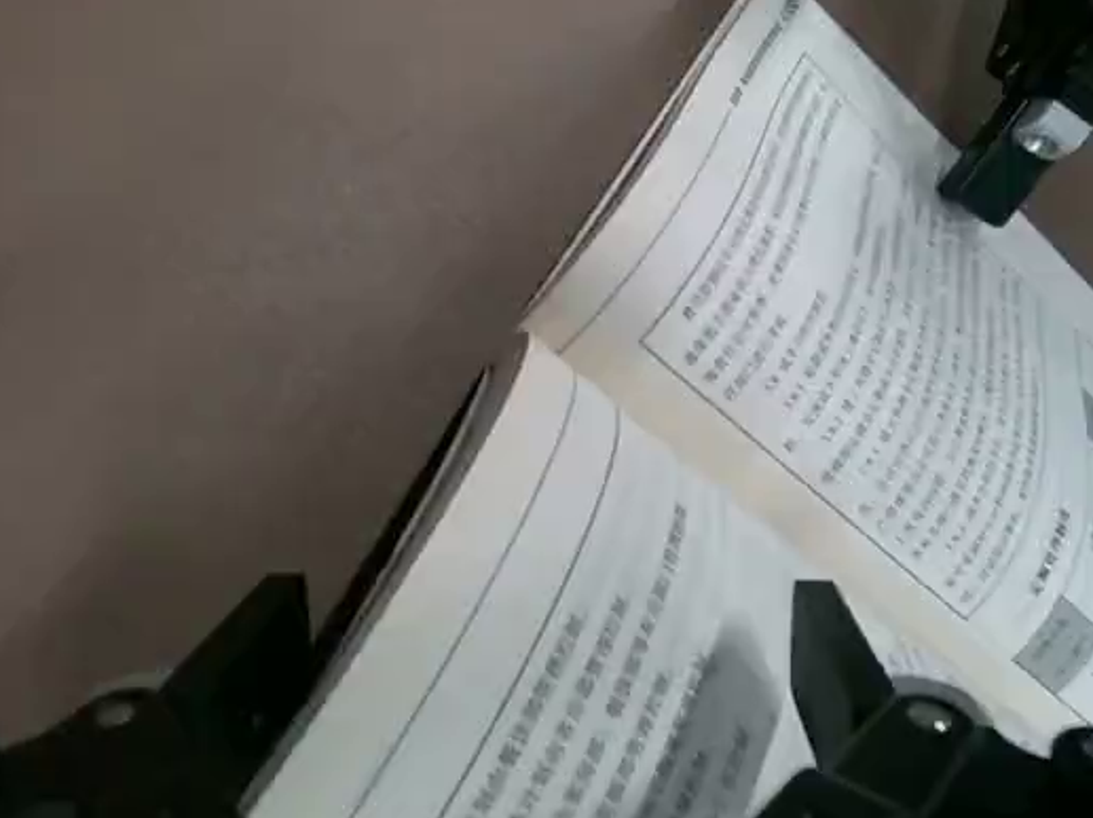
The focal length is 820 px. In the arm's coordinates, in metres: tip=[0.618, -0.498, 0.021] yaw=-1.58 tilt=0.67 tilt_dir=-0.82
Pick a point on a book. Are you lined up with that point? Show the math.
Book: pixel (850, 315)
Spot straight below the gripper: (556, 591)
Offset right in the picture ≈ 0.087 m
Offset up in the picture ≈ 0.071 m
Picture right, in the arm's axes = (cos(yaw), sin(yaw)) = (cos(-1.58), sin(-1.58)) = (-0.009, -1.000)
Picture up, in the arm's axes = (-sin(yaw), cos(yaw)) = (1.000, -0.009)
Move = offset right × picture right + offset up × picture up = 0.087 × (-0.009, -1.000) + 0.071 × (1.000, -0.009) = (0.070, -0.088) m
Goal = tip + move = (0.618, -0.498) + (0.070, -0.088) = (0.688, -0.586) m
Length of the move = √(0.070² + (-0.088)²) = 0.112 m
Lined up (within 0.02 m)? 0.112 ≥ 0.02, so no
